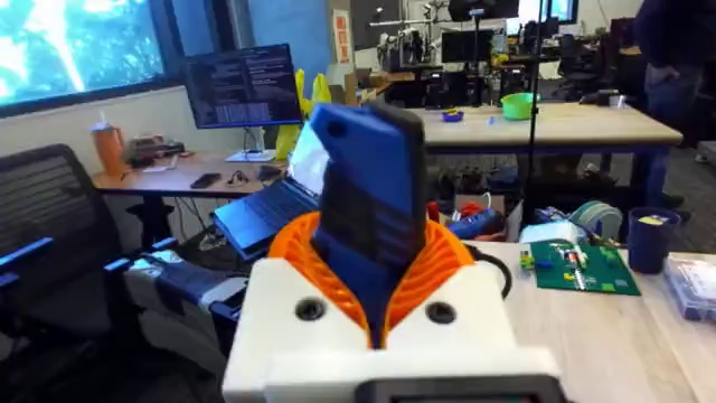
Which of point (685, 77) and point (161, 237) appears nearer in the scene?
point (161, 237)

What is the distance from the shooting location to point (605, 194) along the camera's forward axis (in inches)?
79.78

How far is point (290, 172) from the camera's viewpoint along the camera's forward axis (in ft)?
4.35

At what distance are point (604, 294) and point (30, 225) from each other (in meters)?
2.04

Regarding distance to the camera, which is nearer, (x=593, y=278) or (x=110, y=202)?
(x=593, y=278)

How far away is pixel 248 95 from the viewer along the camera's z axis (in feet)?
6.40

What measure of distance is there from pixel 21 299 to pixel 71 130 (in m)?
0.92

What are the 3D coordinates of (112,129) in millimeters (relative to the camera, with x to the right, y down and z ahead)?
(-1222, -323, 1993)

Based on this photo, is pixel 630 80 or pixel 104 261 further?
pixel 630 80

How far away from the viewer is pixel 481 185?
110.95 inches

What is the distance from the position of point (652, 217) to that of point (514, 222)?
40.4cm

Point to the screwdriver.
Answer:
(364,178)

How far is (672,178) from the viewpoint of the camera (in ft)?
10.46

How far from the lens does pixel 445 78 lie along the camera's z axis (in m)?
2.81

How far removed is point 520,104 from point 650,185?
0.78 metres

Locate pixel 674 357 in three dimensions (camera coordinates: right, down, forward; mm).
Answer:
(414, 216, 544)

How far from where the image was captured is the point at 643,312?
630mm

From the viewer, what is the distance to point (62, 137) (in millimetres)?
2081
